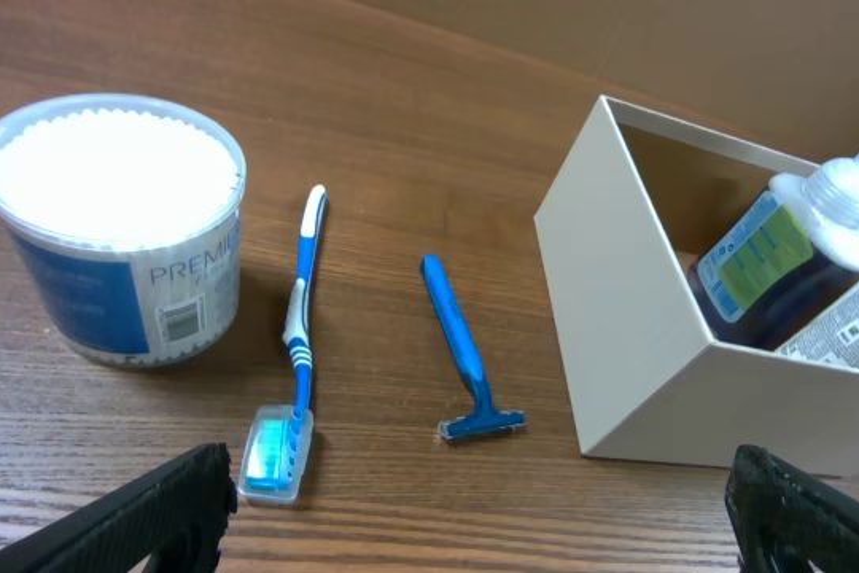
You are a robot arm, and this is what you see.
1. Measuring the toothbrush @ 299,319's sideways offset from the gripper along the camera's left-to-right axis, is it positive or negative?
negative
2. Told to pick the object farther right in the photo, which should the robot choose: the toothbrush @ 299,319 or the bottle @ 785,239?
the bottle
3. To widen the gap between the razor @ 457,344 and the jar @ 116,223 by nudging only the jar @ 116,223, which side of the jar @ 116,223 do you touch, right or left, in the camera's view?
right
4. Seen from the wrist camera, if the arm fetches the bottle @ 785,239 and brings it back to the gripper's starting point, is the trip out a move to the left?
no
5. Leaving out the nearer of the razor @ 457,344 and the jar @ 116,223 to the camera, is the jar @ 116,223 the one left?
no
